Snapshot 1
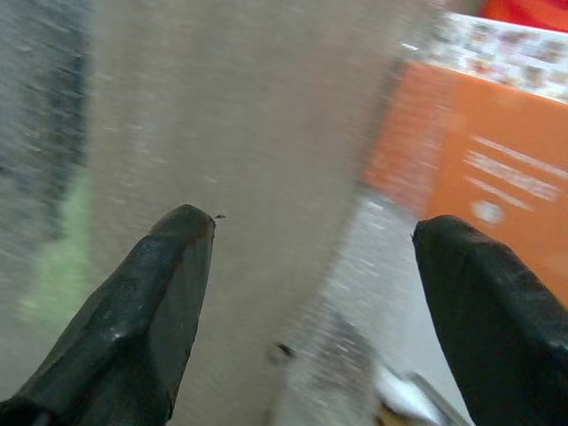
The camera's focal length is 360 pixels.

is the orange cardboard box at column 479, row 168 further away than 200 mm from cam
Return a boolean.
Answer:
true
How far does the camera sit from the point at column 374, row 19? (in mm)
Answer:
290 mm
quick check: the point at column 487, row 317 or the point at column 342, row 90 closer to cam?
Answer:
the point at column 487, row 317
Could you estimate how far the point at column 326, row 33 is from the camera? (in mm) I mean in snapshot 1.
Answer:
269 mm
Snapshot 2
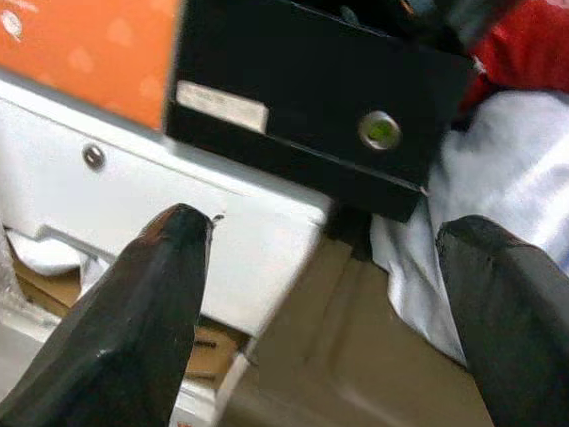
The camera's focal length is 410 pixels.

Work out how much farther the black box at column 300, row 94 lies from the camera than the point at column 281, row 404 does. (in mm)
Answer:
72 mm
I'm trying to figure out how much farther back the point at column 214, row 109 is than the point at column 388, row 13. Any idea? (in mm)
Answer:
61 mm
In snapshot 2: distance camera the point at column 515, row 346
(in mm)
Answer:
68 mm
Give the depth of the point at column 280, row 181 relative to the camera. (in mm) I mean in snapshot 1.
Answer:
316 mm
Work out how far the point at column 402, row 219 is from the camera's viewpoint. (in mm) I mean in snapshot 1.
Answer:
338 mm
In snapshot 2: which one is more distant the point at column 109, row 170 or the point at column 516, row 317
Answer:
the point at column 109, row 170
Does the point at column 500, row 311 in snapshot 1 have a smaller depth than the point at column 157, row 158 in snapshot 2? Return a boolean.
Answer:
true
